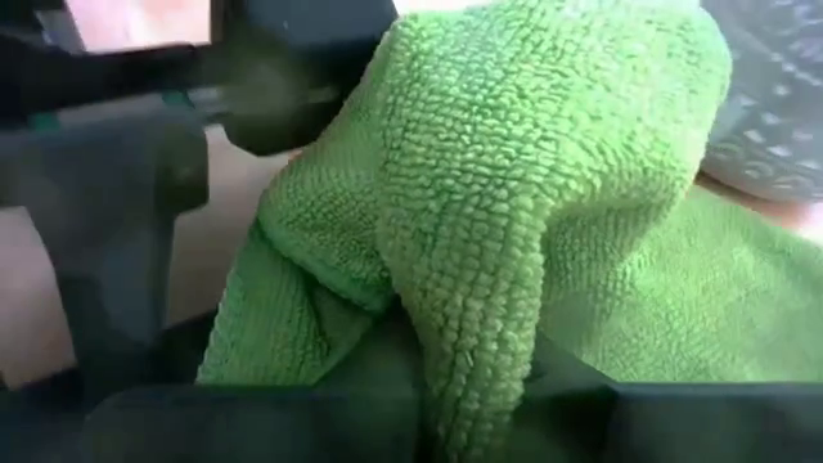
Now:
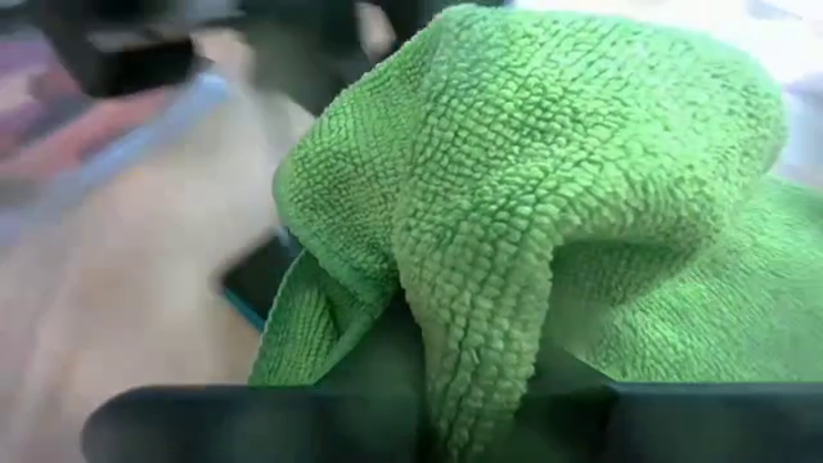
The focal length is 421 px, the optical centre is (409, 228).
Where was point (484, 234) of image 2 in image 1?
moved
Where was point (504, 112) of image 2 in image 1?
moved
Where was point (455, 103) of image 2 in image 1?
moved
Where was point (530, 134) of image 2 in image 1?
moved
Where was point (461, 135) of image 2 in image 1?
moved
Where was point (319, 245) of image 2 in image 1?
moved
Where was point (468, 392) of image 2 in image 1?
moved
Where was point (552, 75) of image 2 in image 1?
moved
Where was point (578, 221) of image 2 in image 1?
moved
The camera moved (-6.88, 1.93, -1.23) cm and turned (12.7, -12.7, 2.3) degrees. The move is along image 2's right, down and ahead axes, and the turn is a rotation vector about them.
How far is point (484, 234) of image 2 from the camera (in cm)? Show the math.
In image 1: it moved, so can't triangulate
Estimated depth ~ 6.4 cm
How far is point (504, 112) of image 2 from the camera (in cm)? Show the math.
In image 1: it moved, so can't triangulate
Estimated depth ~ 7.1 cm
